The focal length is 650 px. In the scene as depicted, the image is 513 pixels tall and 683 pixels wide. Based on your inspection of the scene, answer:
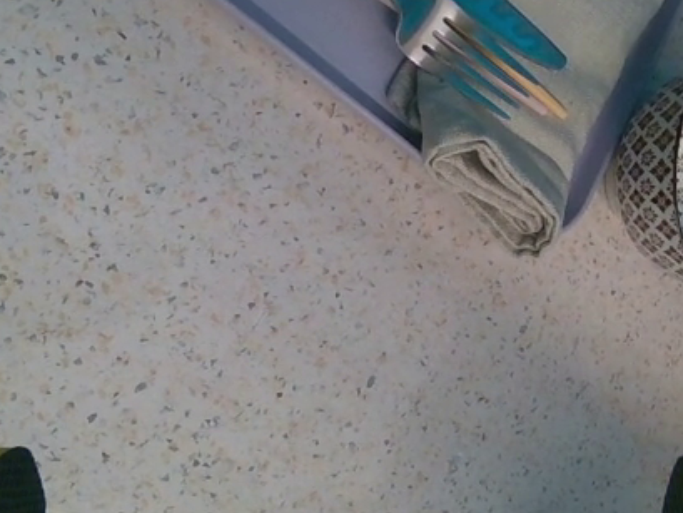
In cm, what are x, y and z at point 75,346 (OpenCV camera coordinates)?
(-9.0, 3.1, 22.1)

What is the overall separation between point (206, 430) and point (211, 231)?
0.075m

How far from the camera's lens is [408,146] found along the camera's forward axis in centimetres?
25.5

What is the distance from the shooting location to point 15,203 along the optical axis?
208 millimetres

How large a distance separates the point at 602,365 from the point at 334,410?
0.157 m

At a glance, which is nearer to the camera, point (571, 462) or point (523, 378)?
point (523, 378)

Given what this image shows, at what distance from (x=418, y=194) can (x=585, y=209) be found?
85 millimetres

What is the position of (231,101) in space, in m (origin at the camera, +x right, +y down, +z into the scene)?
(-0.040, -0.057, 0.237)

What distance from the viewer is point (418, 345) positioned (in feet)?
0.939

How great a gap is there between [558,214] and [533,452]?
0.137 metres

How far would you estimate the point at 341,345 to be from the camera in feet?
0.881

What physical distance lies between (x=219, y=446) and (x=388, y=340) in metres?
0.082

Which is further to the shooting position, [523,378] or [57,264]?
[523,378]

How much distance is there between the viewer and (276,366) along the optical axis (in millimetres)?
256

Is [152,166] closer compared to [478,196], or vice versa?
[152,166]

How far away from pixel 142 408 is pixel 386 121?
0.463 ft

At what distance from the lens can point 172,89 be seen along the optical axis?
227 mm

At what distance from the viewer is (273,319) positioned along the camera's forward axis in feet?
0.832

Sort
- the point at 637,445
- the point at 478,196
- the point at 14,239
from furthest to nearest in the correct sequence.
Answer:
the point at 637,445
the point at 478,196
the point at 14,239

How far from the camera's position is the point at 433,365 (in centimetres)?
29.1

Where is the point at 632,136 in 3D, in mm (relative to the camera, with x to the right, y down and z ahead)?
(130, -54, 288)

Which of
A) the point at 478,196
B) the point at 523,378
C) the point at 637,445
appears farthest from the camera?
the point at 637,445

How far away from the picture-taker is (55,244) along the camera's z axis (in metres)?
0.215
